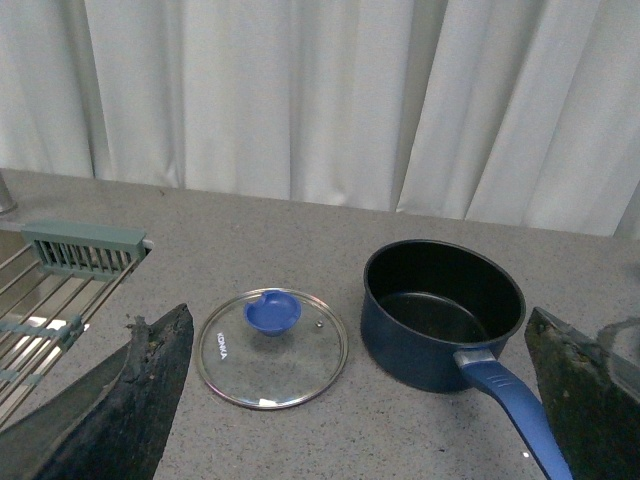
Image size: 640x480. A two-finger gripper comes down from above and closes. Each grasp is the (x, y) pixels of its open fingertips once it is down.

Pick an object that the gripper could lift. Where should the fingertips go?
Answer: [[235, 331], [309, 329]]

